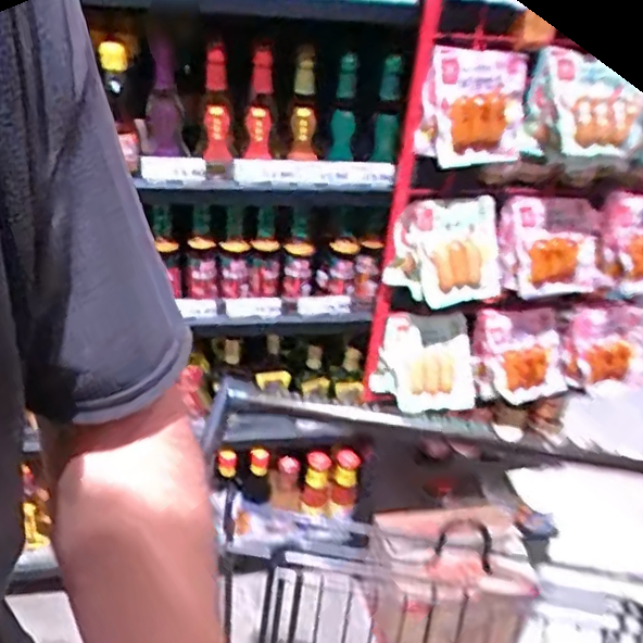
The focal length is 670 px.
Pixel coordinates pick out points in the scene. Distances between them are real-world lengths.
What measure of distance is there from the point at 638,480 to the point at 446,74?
85.3cm

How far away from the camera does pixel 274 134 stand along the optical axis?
3.227 feet

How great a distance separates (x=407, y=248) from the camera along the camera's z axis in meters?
0.981

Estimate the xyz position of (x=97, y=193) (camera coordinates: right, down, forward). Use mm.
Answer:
(-97, -55, 292)

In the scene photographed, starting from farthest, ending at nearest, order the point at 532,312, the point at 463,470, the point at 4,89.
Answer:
the point at 463,470, the point at 532,312, the point at 4,89

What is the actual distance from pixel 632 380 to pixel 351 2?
0.780 meters

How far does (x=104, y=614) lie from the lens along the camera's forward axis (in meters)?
0.360

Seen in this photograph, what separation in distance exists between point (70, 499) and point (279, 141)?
0.719m

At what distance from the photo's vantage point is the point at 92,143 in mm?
280

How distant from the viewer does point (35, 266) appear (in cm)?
27.2

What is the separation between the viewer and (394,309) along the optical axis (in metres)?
1.047

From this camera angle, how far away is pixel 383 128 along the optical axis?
1016mm

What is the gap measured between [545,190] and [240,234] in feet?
1.550

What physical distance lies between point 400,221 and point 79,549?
707mm

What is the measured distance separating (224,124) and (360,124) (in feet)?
0.646

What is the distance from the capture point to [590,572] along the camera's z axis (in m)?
0.571

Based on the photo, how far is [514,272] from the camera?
1.006m

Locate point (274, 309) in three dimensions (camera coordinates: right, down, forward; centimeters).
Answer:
(-8.2, -2.2, 117.1)

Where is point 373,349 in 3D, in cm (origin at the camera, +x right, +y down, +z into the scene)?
(8.5, 4.6, 111.3)

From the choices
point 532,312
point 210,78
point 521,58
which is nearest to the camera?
point 521,58

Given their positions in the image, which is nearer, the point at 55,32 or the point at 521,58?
the point at 55,32

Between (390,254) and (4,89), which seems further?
(390,254)

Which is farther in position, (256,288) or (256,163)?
(256,288)
